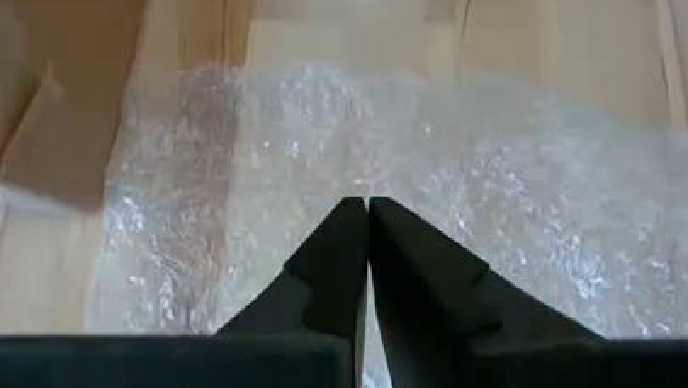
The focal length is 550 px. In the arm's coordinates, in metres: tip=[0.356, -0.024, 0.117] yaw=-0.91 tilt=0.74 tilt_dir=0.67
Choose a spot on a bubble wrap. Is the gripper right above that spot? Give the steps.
Bubble wrap: at (676, 235)
Where the gripper would land: (345, 286)
Offset right in the picture ≈ 0.136 m
Offset up in the picture ≈ 0.018 m
Picture right, in the arm's axes = (cos(yaw), sin(yaw)) = (cos(-0.91), sin(-0.91)) = (0.614, -0.790)
Picture up, in the arm's axes = (-sin(yaw), cos(yaw)) = (0.790, 0.614)
Move = offset right * picture right + offset up * picture up = 0.136 * (0.614, -0.790) + 0.018 * (0.790, 0.614) = (0.098, -0.096) m
New position = tip + move = (0.356, -0.024) + (0.098, -0.096) = (0.454, -0.120) m
Distance to move = sqrt(0.098^2 + (-0.096)^2) = 0.137 m
Lined up (within 0.02 m)? 0.137 >= 0.02, so no
